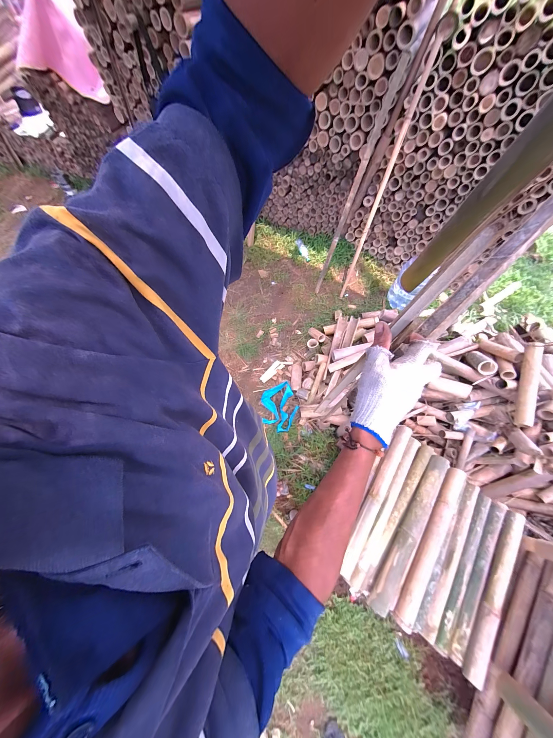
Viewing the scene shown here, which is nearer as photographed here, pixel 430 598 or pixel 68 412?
pixel 68 412

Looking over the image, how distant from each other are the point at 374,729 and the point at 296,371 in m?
1.73

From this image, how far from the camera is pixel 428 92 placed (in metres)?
1.18

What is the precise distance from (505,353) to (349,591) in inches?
61.74

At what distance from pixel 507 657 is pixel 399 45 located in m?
2.70

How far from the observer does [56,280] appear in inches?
5.47

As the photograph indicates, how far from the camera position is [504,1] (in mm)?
931

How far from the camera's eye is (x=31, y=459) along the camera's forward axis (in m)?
0.12

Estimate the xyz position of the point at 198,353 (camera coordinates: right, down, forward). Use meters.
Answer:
(-0.083, -0.016, 0.250)

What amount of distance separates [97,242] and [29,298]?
4.9cm

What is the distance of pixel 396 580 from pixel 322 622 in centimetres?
52.9

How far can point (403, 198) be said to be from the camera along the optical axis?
164.1 centimetres

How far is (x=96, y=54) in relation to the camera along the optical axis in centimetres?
157.6

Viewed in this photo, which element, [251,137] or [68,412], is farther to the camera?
[251,137]

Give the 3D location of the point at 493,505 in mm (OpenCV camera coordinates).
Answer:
(1147, 720, 1244)

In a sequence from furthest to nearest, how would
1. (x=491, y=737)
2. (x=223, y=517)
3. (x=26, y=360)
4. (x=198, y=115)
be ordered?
(x=491, y=737), (x=223, y=517), (x=198, y=115), (x=26, y=360)

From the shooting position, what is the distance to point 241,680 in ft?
0.63

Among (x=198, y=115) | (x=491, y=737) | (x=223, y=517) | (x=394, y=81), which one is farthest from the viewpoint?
(x=394, y=81)

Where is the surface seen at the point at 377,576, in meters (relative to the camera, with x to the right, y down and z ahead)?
(0.429, 0.883, 1.000)

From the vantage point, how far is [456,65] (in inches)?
43.03

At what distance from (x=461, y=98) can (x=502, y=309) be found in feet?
4.26

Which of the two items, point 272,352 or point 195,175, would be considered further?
point 272,352

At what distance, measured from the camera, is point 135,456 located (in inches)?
6.07
